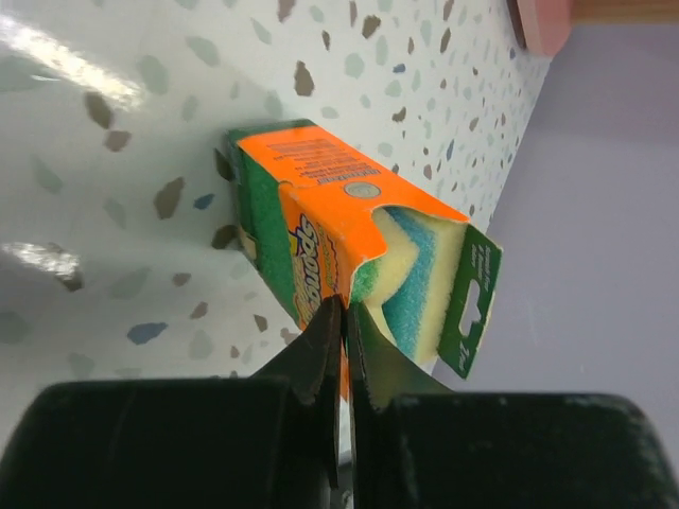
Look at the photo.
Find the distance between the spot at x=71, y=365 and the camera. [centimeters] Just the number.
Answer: 17.9
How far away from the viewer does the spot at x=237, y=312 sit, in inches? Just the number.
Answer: 9.8
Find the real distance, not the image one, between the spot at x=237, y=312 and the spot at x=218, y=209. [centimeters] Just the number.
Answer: 6.7
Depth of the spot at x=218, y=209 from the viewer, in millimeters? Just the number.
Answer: 214
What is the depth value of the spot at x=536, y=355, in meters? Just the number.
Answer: 0.564
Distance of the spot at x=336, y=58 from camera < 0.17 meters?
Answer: No.
